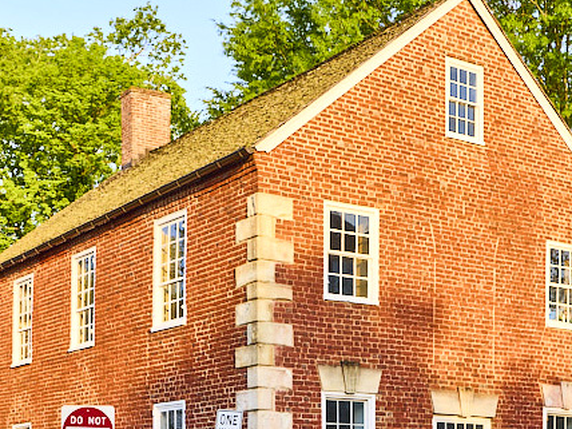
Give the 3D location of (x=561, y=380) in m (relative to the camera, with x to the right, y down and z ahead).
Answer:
(4.80, 2.88, 21.12)

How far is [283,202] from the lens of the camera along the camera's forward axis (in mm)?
18110

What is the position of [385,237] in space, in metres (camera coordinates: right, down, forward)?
(1.56, 0.36, 19.18)

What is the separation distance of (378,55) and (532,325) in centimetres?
537

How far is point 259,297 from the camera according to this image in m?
17.5

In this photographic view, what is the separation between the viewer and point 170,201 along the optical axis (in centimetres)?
2042

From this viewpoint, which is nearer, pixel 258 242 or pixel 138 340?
pixel 258 242

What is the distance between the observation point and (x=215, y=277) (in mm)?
18856

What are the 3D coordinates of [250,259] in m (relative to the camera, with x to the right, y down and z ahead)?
(-0.52, 0.66, 17.82)

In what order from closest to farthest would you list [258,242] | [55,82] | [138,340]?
[258,242], [138,340], [55,82]

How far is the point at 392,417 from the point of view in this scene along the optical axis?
61.3 feet

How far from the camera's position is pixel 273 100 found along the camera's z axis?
21.9 m

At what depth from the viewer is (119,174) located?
2755 centimetres

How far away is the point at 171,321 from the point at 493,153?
20.1ft

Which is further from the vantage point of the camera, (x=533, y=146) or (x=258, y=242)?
(x=533, y=146)

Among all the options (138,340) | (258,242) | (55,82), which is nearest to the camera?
(258,242)

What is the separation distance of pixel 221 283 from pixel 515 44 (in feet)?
43.9

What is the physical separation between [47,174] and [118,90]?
4148 millimetres

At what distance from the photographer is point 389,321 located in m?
19.0

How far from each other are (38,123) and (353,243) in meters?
21.6

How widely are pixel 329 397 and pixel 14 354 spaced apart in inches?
417

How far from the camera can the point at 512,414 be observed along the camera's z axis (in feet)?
66.3

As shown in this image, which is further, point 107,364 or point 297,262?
point 107,364
